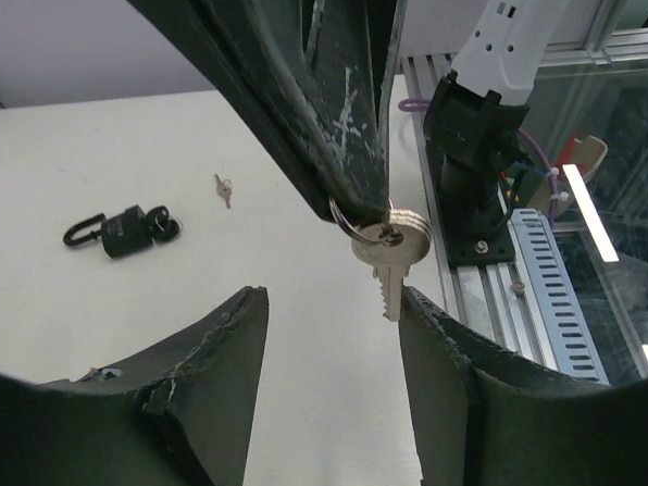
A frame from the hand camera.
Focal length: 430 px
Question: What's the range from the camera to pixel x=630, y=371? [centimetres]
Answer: 36.4

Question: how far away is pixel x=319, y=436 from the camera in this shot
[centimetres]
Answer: 35.9

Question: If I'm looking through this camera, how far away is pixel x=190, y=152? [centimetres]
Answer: 60.1

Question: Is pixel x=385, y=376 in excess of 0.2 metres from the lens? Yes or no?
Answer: yes

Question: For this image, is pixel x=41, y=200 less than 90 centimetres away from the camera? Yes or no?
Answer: yes

